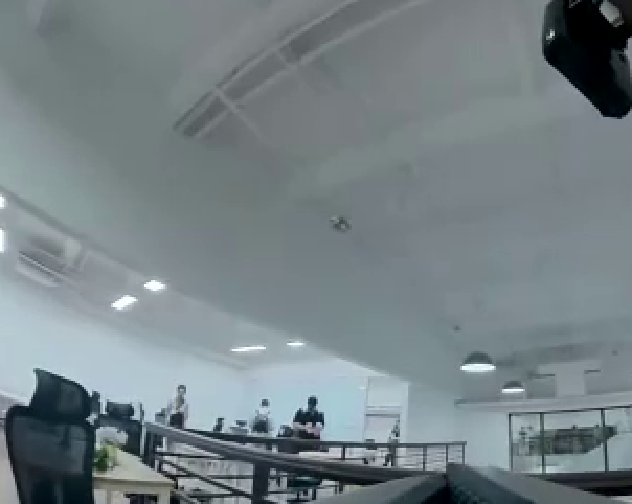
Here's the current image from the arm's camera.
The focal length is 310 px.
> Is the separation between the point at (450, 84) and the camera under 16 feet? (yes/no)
Yes.
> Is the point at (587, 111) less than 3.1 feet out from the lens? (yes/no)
No.
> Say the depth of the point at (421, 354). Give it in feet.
About 18.5 feet.
